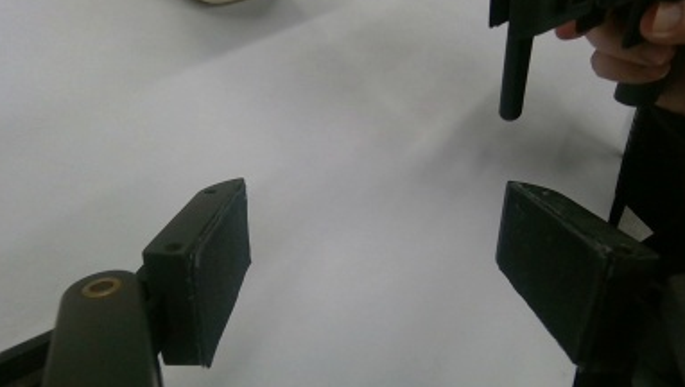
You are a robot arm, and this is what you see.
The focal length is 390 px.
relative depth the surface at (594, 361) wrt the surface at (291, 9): -20.0 centimeters
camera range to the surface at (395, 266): 20.4 centimeters
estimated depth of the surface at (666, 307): 6.1 centimeters
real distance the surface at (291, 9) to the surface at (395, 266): 18.9 centimeters
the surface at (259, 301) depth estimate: 16.6 centimeters
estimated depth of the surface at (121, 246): 15.3 centimeters
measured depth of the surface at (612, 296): 6.5 centimeters
